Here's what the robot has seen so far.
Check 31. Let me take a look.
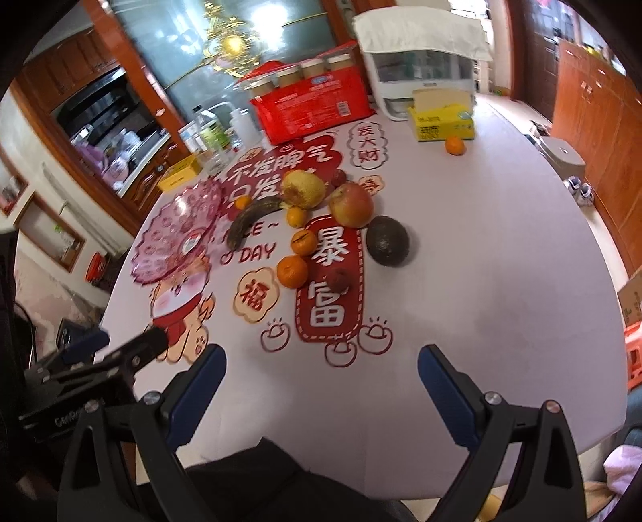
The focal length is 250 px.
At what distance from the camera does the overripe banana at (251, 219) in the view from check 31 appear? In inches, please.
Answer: roughly 17.3 inches
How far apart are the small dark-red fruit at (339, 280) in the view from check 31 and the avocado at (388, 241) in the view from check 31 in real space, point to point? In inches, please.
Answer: roughly 3.2 inches
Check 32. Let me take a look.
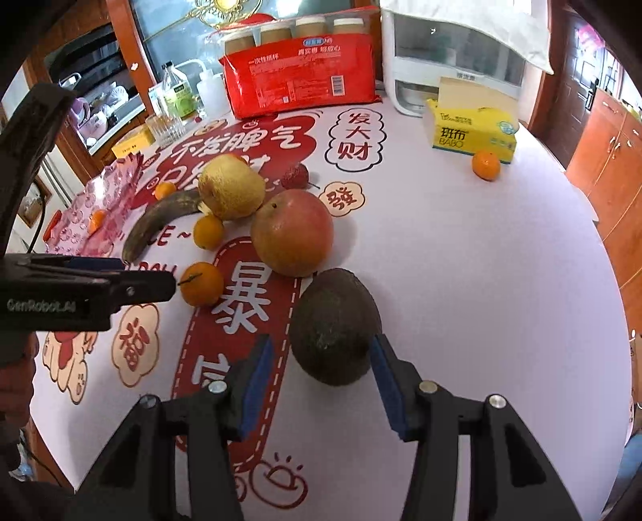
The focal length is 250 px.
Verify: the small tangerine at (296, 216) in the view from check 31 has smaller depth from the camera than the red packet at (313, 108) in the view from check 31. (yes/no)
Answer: yes
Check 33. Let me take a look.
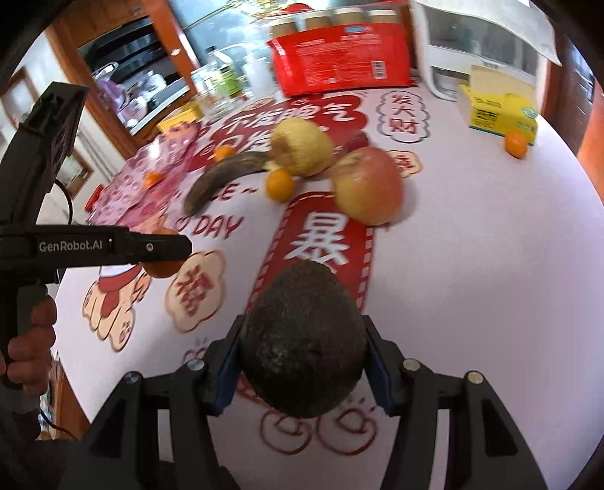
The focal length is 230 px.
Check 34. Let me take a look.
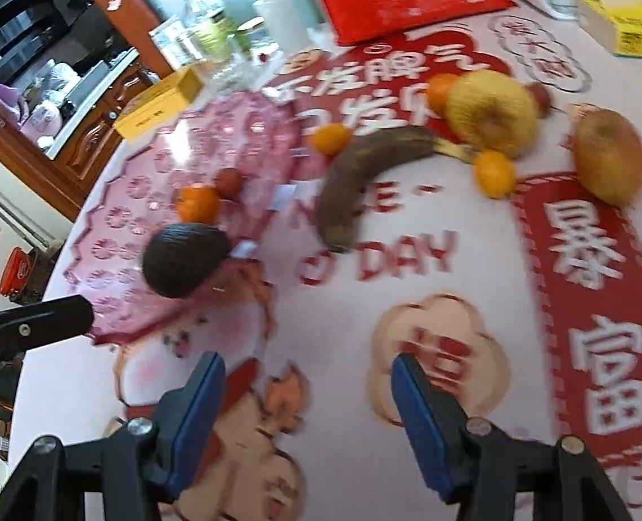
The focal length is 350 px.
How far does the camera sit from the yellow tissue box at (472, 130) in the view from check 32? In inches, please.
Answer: roughly 9.6 inches
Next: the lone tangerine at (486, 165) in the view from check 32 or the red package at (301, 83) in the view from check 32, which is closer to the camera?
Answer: the lone tangerine
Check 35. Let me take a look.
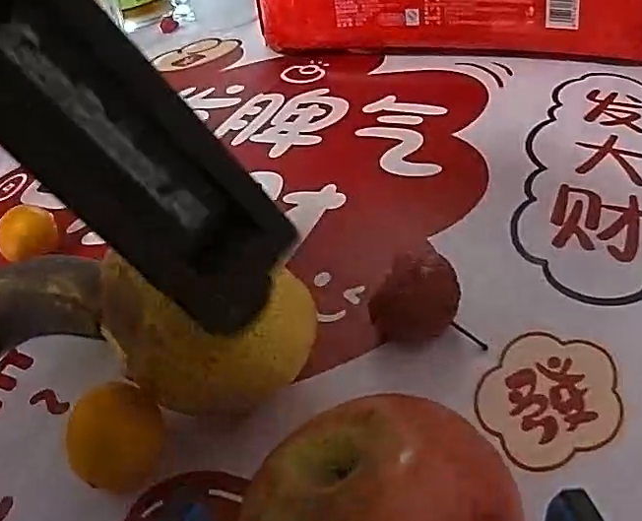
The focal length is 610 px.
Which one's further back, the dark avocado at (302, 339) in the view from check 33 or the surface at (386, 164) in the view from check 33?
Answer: the surface at (386, 164) in the view from check 33
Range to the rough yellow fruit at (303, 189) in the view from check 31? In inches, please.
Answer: roughly 14.6 inches
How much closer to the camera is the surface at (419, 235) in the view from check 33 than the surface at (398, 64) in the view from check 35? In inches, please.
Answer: 8.4 inches
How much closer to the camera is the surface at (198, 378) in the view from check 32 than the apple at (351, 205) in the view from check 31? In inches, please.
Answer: 6.3 inches
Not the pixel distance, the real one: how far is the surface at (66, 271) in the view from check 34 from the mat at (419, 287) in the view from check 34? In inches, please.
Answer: roughly 12.9 inches
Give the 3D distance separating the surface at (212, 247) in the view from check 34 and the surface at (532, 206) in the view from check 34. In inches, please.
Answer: roughly 9.6 inches
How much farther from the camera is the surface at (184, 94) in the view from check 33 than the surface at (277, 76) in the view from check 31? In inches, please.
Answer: 32.2 inches
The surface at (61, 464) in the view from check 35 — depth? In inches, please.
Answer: roughly 7.7 inches
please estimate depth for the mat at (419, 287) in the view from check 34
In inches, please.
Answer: roughly 8.6 inches
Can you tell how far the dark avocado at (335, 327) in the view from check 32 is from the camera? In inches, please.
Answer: roughly 5.1 inches
